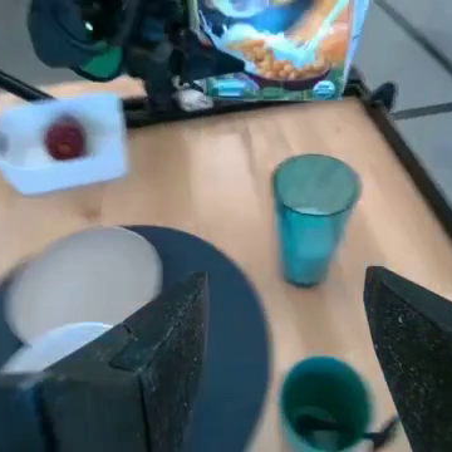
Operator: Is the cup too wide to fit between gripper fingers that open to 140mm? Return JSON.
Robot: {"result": false}
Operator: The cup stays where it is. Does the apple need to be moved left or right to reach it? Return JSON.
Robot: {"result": "right"}
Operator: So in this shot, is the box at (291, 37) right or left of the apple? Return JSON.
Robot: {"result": "right"}
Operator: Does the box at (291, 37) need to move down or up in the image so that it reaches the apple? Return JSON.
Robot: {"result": "down"}
